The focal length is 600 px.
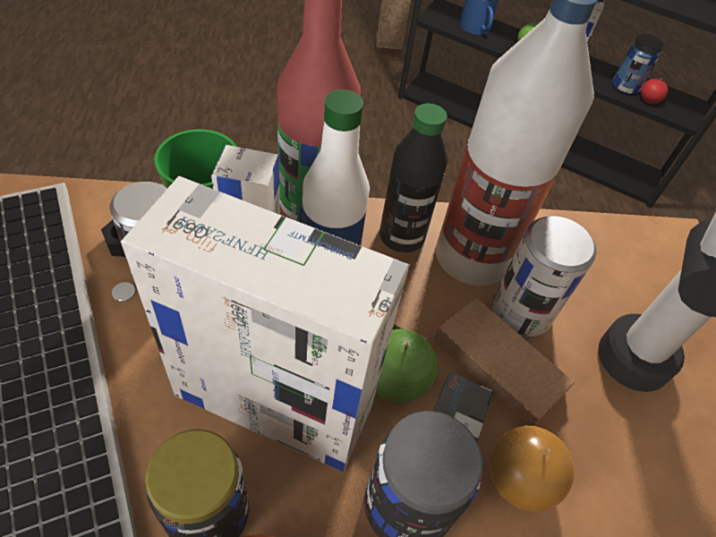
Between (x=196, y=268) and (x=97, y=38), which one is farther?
(x=97, y=38)

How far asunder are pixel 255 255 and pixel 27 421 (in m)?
0.292

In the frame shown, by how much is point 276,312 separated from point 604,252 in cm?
48.7

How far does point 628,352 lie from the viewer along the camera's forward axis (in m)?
0.589

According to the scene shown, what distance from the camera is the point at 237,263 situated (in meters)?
0.374

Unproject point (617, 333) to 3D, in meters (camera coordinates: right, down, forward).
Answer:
(0.259, 0.065, 0.601)

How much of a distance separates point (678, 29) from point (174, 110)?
192.1 centimetres

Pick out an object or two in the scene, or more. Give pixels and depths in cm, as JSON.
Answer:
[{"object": "bottle", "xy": [517, 144], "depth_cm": 50.7}, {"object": "coin", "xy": [123, 292], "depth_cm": 61.5}, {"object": "jar", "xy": [198, 486], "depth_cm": 40.8}]

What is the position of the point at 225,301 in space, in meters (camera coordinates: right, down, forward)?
(-0.084, 0.021, 0.381)

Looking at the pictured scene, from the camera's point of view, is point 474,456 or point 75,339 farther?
point 75,339

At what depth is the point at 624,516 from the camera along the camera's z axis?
0.528 m

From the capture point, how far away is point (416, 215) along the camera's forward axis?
2.076 feet

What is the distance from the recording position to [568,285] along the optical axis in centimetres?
55.4

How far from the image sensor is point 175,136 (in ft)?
2.029

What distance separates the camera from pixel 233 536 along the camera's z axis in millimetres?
468

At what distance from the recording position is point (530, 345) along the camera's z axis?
23.40 inches

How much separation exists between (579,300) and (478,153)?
22.9cm

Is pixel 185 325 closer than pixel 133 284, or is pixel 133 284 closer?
pixel 185 325
